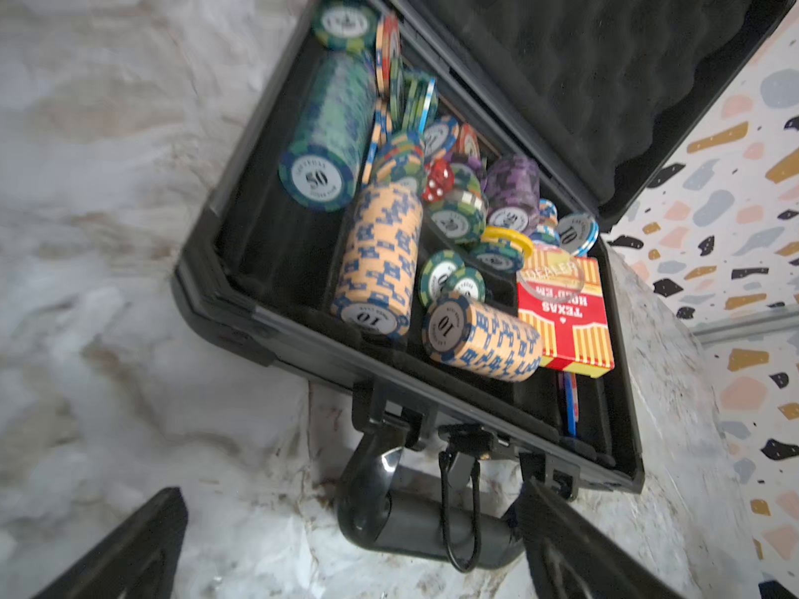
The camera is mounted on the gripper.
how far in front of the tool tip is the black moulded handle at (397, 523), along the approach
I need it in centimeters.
Something like 2.9 centimeters.
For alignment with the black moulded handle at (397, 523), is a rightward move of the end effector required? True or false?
True.
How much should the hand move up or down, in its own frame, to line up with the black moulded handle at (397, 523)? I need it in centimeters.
You'd move 5.4 centimeters down.
